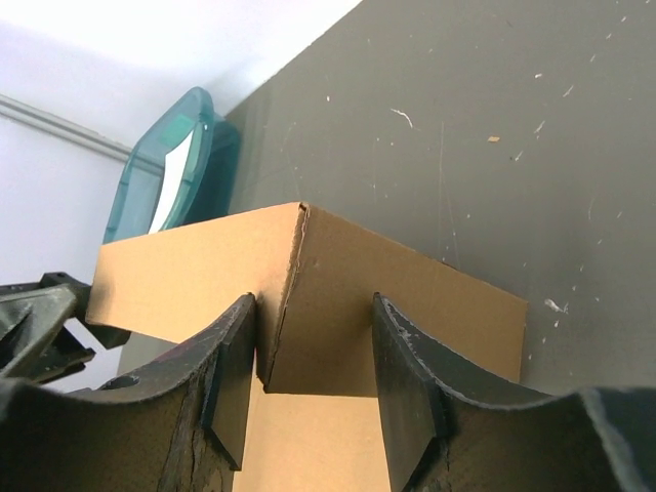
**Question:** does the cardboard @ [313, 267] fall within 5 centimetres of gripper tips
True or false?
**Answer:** True

